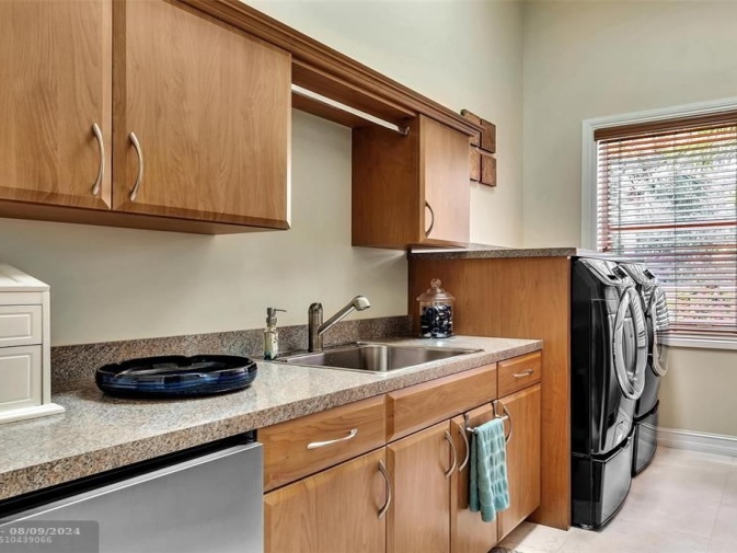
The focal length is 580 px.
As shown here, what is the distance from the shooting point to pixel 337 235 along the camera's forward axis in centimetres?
255

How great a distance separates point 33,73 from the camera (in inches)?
45.8

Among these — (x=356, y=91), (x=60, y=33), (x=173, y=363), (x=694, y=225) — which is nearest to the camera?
(x=60, y=33)

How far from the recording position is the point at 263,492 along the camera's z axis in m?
1.25

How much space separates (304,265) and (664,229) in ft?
8.41

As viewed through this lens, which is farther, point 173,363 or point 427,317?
point 427,317

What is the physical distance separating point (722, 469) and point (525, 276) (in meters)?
1.85

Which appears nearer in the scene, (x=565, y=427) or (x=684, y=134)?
(x=565, y=427)

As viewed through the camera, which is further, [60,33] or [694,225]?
[694,225]

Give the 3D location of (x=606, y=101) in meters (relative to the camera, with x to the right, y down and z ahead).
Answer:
(1.61, -1.18, 3.90)

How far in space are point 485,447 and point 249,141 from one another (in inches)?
51.1

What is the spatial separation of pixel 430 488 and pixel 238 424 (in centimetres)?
88

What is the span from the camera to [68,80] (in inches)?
48.1

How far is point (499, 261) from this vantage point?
2.72 metres

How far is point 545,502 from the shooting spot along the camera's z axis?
2.61 m

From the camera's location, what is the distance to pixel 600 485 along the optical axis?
2.52 metres

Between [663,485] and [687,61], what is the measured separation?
2.57 metres

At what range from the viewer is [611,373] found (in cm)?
255

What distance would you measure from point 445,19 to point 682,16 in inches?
62.4

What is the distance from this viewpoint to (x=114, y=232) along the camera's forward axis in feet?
5.55

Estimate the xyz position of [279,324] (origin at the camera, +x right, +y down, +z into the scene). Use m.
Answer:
(-0.34, 0.19, 2.25)

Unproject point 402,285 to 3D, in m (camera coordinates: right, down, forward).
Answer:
(0.17, 0.04, 2.96)

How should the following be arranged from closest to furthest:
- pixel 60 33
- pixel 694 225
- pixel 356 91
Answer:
pixel 60 33, pixel 356 91, pixel 694 225
